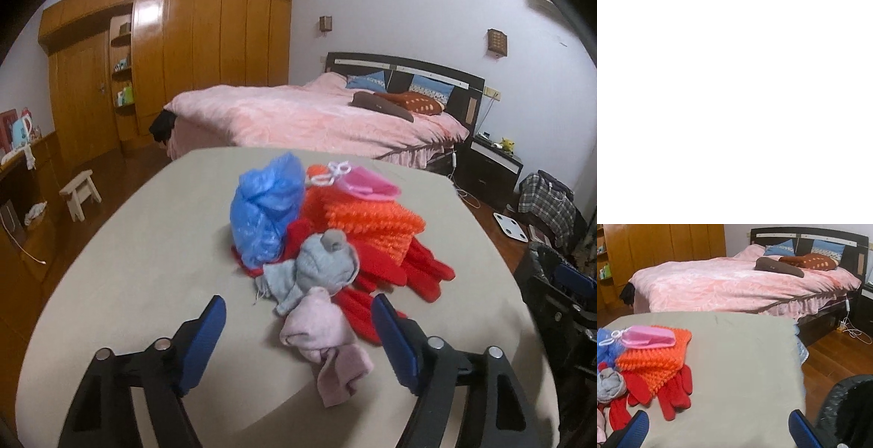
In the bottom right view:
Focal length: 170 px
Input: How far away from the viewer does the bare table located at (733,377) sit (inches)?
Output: Its depth is about 9.7 in.
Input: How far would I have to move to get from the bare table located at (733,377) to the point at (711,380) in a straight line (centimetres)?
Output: Around 3.1 cm, point to point.
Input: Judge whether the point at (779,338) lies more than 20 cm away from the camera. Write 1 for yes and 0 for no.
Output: 1
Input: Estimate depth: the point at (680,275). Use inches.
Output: Roughly 31.0 in from the viewpoint.
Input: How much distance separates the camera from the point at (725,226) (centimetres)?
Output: 311.7 cm from the camera.
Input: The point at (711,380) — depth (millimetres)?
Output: That's 242 mm.
